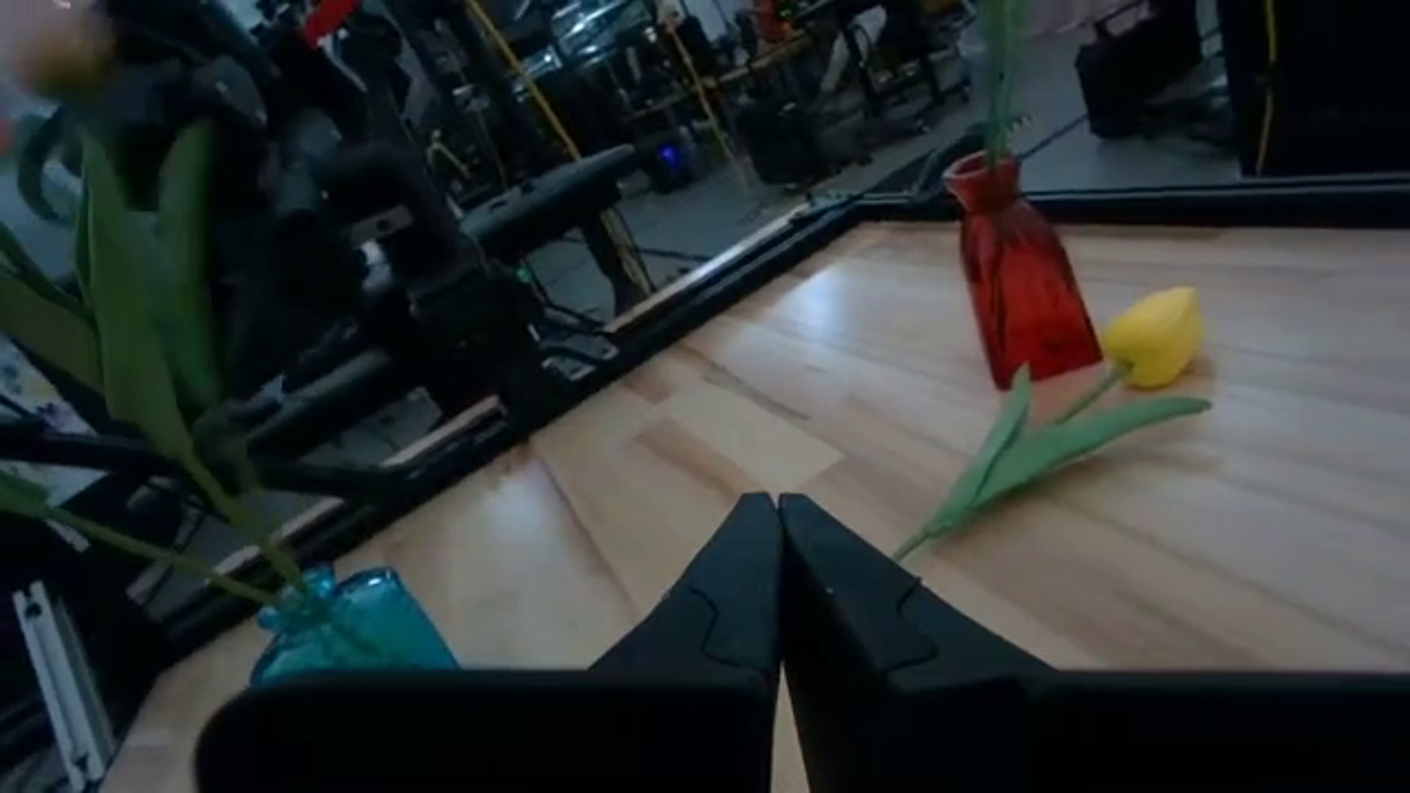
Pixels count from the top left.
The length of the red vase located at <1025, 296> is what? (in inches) About 4.1 in.
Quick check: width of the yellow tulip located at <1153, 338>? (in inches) Around 1.6 in, I'd say.
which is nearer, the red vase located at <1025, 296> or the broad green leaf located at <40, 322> The broad green leaf is in front.
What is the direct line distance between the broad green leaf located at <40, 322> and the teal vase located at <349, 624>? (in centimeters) roughly 15.9 cm
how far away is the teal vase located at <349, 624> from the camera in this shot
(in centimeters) Roughly 30.3 cm from the viewpoint.
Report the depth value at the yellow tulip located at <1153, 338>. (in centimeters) It's about 30.9 cm away.
